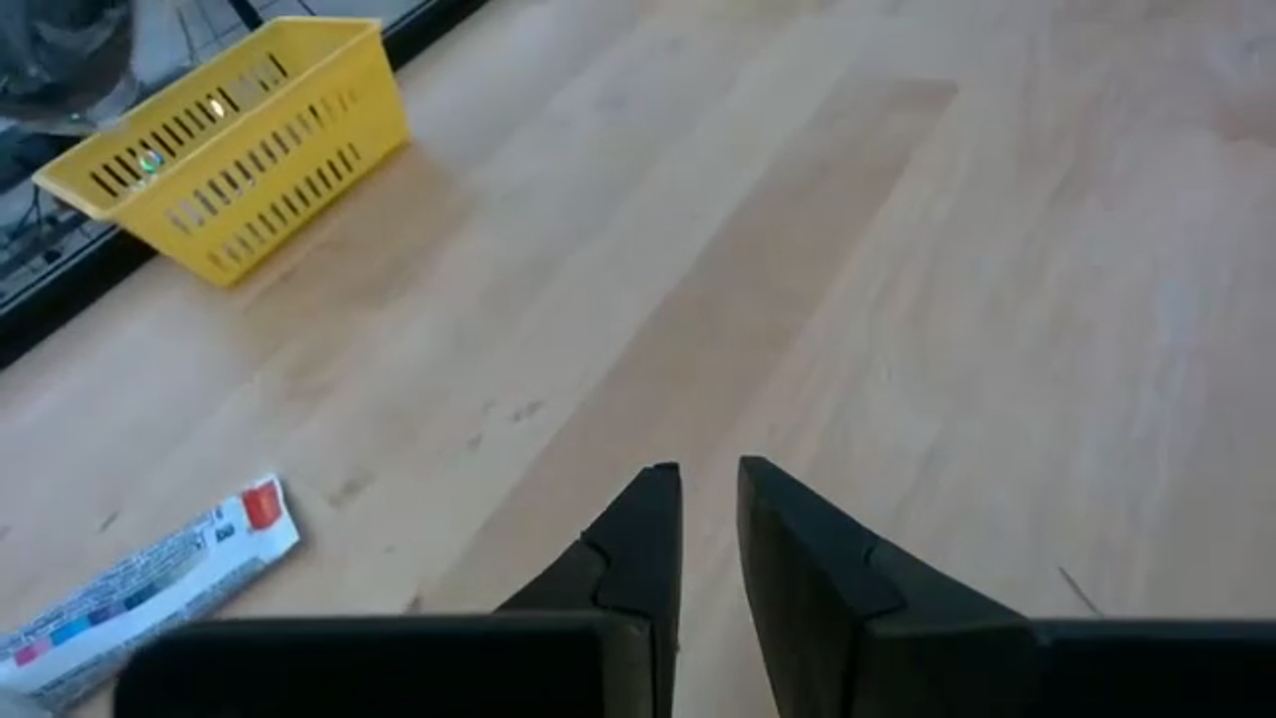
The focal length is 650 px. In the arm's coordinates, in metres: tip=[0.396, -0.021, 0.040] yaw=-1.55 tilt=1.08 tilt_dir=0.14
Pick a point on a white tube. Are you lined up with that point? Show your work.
White tube: pixel (140, 591)
Going straight down, the gripper lands at: (742, 610)
Gap right in the image ≈ -0.178 m
Gap up in the image ≈ 0.018 m
Image right, in the arm's axes = (cos(yaw), sin(yaw)) = (cos(-1.55), sin(-1.55)) = (0.021, -1.000)
Image up, in the arm's axes = (-sin(yaw), cos(yaw)) = (1.000, 0.021)
Move = gap right × image right + gap up × image up = -0.178 × (0.021, -1.000) + 0.018 × (1.000, 0.021) = (0.014, 0.178) m
Goal = tip + move = (0.396, -0.021) + (0.014, 0.178) = (0.410, 0.157) m
Length of the move = √(0.014² + 0.178²) = 0.179 m
Lined up (within 0.02 m)? 0.179 ≥ 0.02, so no
